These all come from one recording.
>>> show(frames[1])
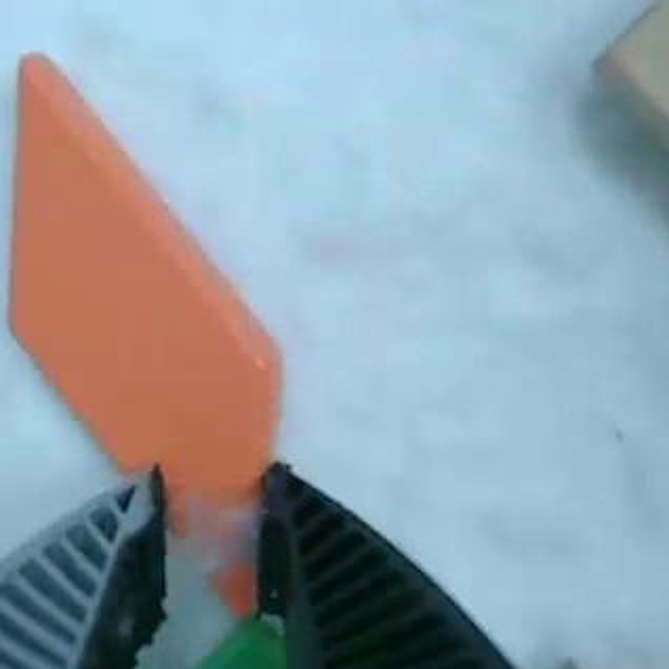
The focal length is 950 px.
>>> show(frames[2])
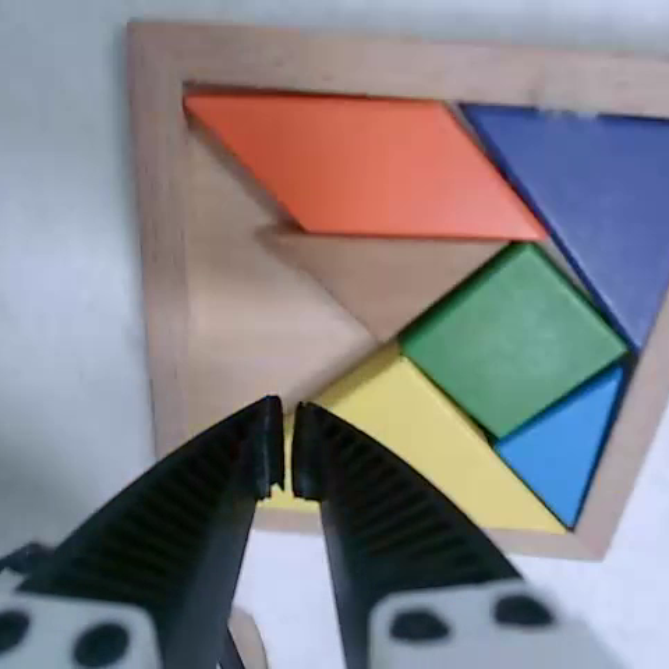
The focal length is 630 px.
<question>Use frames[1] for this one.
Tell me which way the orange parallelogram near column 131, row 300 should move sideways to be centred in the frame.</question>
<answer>right</answer>
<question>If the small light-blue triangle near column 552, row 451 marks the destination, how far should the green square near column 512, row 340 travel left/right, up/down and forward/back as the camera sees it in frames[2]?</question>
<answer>right: 0.7 in, down: 1.3 in, forward: 0.7 in</answer>
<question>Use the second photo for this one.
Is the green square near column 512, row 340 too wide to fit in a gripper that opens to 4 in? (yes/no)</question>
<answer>no</answer>
